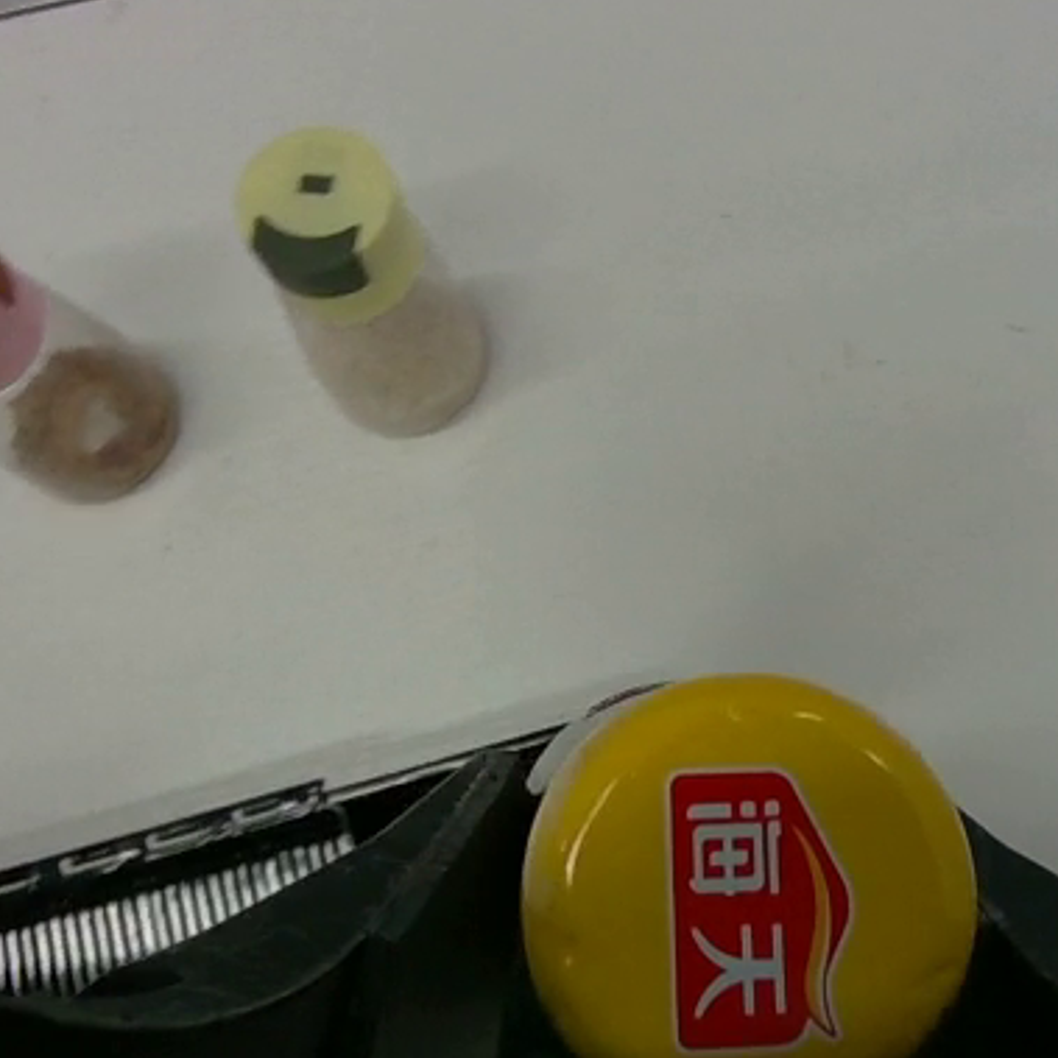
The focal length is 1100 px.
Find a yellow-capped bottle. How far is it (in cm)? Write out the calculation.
Location: (749, 886)
Edge pixels: (564, 757), (920, 1042)
Span in pixels = √((920 - 564)² + (1042 - 757)²) = 456 px
Physical span ≈ 3.4 cm
Distance = focal length × physical span / span in pixels = 1100 × 3.4 / 456 = 8.2 cm
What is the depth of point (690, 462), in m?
0.41
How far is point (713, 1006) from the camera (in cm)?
7.9
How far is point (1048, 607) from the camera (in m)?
0.40
